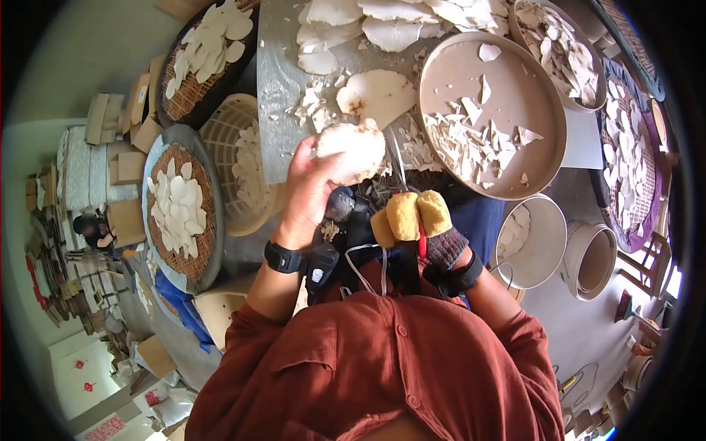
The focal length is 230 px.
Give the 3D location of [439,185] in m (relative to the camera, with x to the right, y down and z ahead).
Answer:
(0.280, -0.085, 0.586)

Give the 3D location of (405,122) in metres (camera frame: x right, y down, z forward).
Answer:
(0.118, -0.166, 0.367)

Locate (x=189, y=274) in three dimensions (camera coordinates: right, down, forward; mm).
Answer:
(-791, 311, 983)

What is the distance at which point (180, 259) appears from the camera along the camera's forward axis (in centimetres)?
98.6

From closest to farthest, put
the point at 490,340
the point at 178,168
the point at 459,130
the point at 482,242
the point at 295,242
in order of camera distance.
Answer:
1. the point at 490,340
2. the point at 295,242
3. the point at 459,130
4. the point at 482,242
5. the point at 178,168

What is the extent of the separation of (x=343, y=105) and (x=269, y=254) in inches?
11.47

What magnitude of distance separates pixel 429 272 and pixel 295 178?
0.793 ft

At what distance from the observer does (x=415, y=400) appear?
5.21 inches

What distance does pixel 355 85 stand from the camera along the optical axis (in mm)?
364

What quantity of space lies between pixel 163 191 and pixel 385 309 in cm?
111.5

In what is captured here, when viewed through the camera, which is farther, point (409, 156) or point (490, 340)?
point (409, 156)

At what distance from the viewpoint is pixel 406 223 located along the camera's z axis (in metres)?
0.260

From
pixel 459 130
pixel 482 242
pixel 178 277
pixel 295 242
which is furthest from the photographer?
pixel 178 277

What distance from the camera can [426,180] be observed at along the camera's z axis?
0.588 meters

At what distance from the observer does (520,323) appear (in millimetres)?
215

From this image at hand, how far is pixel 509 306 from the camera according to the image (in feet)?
0.774

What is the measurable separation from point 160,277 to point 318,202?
5.776 ft

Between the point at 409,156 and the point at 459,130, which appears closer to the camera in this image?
the point at 459,130

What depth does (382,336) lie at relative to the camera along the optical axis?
0.197 metres

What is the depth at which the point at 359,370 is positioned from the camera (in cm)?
16.8

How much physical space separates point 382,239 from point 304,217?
144mm

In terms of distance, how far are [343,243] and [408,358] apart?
279mm

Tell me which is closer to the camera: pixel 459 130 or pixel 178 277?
pixel 459 130
